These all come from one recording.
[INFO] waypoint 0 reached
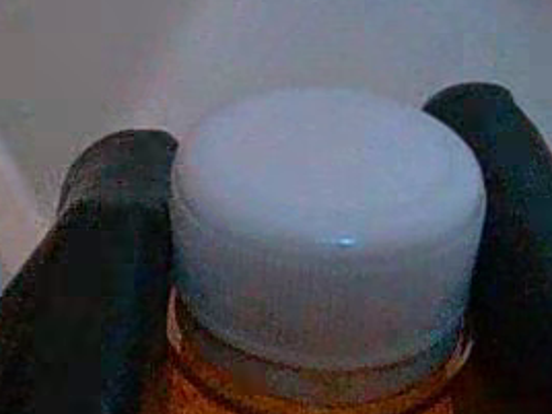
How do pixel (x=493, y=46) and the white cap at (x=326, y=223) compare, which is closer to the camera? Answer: the white cap at (x=326, y=223)
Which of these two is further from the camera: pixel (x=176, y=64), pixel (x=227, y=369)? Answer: Looks like pixel (x=176, y=64).
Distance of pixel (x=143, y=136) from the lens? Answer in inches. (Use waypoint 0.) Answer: 3.5 inches or so.
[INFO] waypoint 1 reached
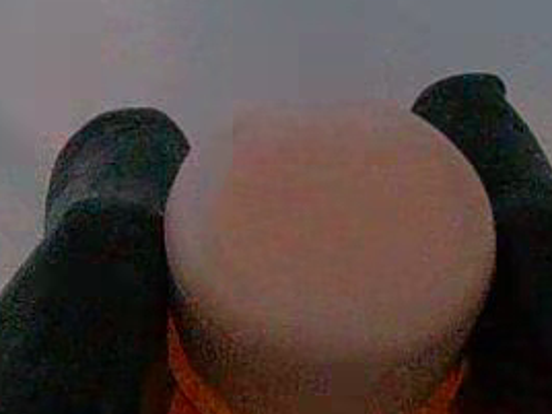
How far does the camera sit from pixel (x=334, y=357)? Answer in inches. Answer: Close to 2.6 inches.
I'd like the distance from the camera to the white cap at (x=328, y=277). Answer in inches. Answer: Its depth is about 2.6 inches.
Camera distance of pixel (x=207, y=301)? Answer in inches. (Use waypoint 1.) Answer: Maybe 2.6 inches.
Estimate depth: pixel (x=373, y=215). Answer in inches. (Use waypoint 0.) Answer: About 2.7 inches.
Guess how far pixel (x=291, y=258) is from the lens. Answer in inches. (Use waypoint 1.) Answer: 2.6 inches.
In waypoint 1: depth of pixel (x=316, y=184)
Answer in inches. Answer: 2.8 inches from the camera.
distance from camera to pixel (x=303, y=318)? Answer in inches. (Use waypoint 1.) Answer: Roughly 2.6 inches from the viewpoint.
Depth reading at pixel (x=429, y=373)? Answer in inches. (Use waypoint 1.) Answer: I'd estimate 2.8 inches.
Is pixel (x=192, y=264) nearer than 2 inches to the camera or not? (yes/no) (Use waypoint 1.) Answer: no
